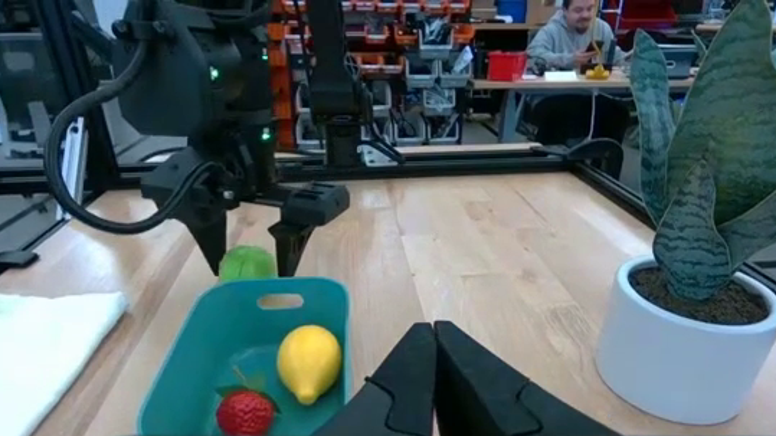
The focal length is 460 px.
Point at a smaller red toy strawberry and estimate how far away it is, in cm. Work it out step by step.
Location: (248, 412)
Endpoints: (218, 412), (274, 412)
Span in pixels = 274 - 218 = 56 px
Actual span ≈ 3.3 cm
Depth = focal length · actual span / span in pixels = 460 · 3.3 / 56 = 27.1 cm
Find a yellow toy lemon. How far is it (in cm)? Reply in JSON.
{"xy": [307, 359], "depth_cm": 30.0}
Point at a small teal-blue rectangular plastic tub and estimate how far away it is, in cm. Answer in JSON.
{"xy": [196, 376], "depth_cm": 30.1}
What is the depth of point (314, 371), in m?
0.30
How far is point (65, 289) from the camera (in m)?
0.45
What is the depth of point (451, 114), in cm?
263.7
